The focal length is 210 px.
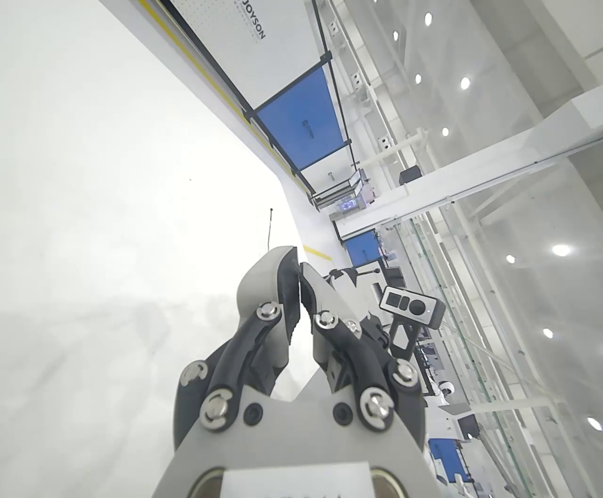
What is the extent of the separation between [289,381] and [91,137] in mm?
394

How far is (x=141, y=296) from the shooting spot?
192 mm

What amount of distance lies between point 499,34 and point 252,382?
434.9 cm

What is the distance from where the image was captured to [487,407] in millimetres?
3501

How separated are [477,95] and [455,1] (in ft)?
3.92

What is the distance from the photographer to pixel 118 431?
0.487ft

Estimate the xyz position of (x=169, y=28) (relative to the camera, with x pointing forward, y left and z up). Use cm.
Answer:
(134.7, 80.4, 143.3)

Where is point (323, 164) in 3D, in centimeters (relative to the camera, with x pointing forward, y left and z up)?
(262.6, -35.5, 110.5)

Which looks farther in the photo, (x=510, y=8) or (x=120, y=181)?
(x=510, y=8)

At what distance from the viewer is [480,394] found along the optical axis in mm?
3642

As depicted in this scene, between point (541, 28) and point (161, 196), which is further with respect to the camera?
point (541, 28)

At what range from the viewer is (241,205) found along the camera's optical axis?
16.49 inches

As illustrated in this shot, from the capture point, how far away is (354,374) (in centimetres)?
6.7

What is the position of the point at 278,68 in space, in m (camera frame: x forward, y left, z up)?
(1.572, 0.124, 1.378)

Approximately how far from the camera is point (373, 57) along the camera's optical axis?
3999mm

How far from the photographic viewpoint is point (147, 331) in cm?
18.7

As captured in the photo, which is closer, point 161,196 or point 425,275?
point 161,196

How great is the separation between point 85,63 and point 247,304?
303mm

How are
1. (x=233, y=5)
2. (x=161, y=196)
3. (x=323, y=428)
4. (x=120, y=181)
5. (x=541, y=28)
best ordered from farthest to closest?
(x=541, y=28), (x=233, y=5), (x=161, y=196), (x=120, y=181), (x=323, y=428)

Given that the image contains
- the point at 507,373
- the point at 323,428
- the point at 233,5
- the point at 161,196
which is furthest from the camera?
the point at 507,373

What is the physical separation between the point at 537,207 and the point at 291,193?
3135mm

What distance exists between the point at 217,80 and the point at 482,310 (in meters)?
5.16

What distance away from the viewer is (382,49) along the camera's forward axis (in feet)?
12.99
